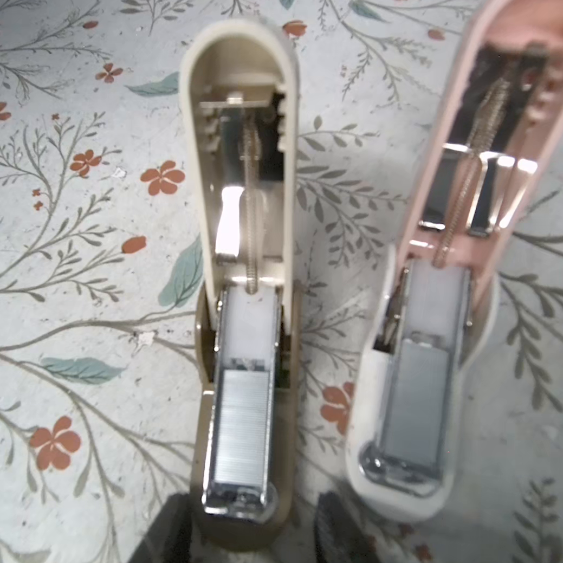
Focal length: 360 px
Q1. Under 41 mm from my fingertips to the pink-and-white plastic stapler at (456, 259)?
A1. Nope

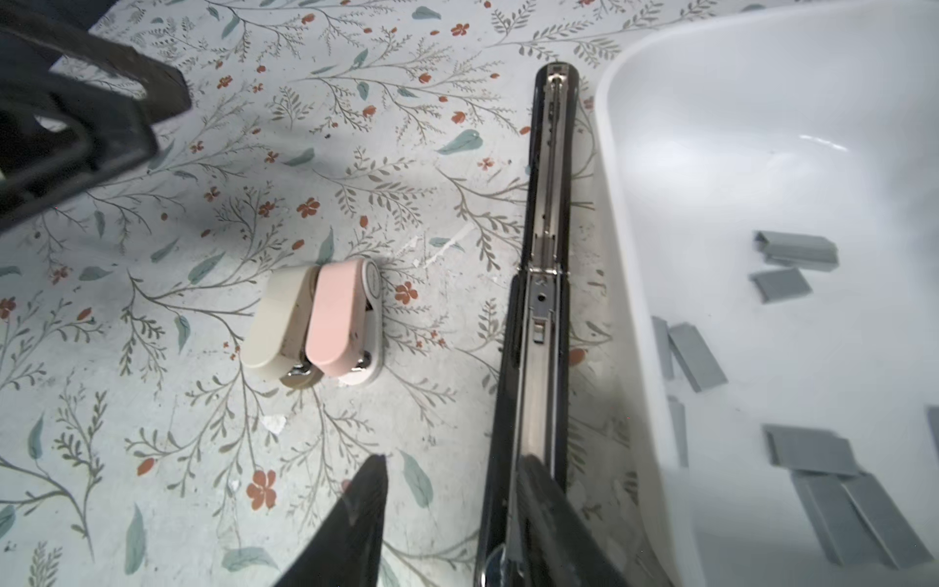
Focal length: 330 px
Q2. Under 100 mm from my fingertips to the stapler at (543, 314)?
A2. Yep

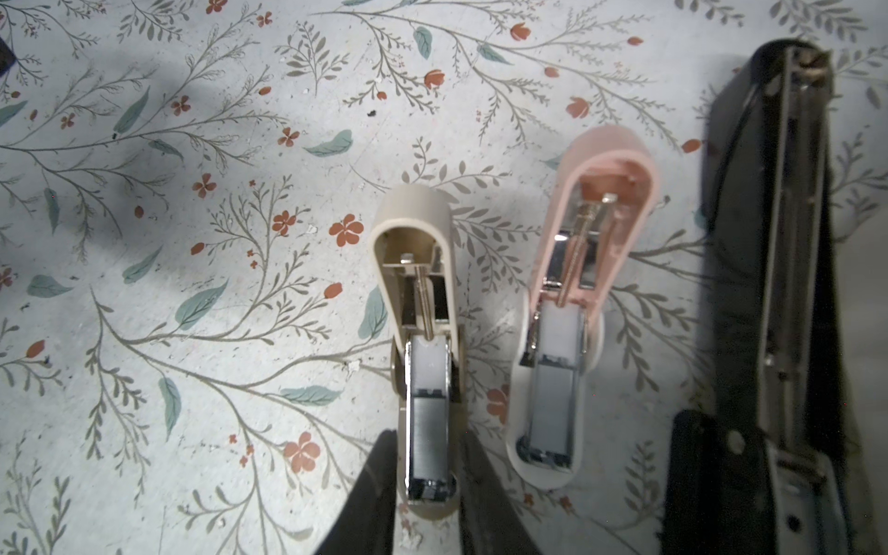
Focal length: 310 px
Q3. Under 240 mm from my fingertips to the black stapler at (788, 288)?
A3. Yep

